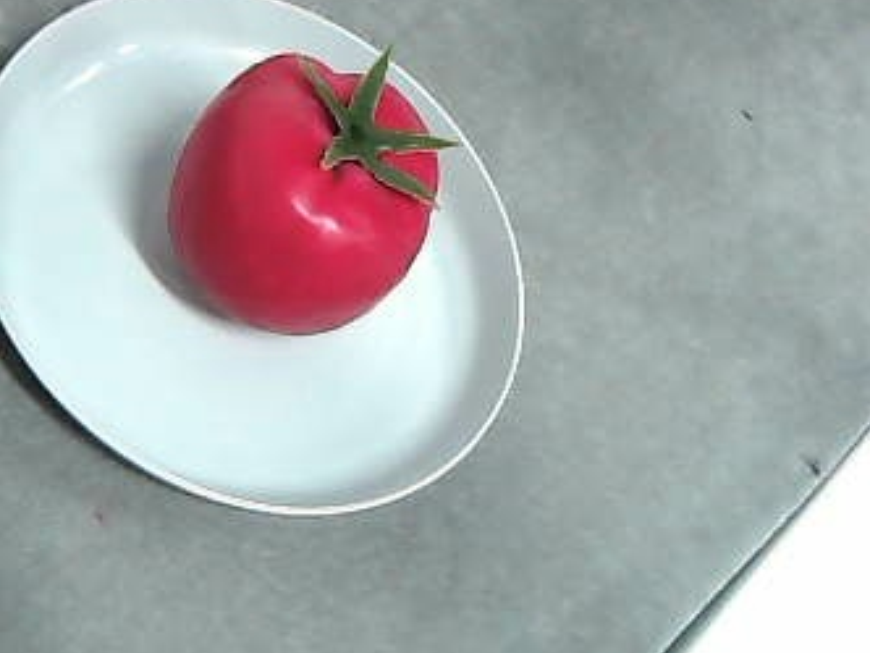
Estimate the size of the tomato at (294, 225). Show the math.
Physical size ≈ 7.6 cm
Edge pixels: (266, 326), (337, 73)
Size in the image = √((337 - 266)² + (326 - 73)²) = 263 px
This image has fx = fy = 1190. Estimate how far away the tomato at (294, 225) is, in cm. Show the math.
Depth = focal length · physical size / size in the image = 1190 · 7.6 / 263 = 34.4 cm
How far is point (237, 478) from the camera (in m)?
0.359
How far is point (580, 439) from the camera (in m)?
0.421
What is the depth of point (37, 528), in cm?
33.6
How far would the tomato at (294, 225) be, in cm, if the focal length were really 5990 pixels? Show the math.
Depth = focal length · physical size / size in the image = 5990 · 7.6 / 263 = 173.1 cm
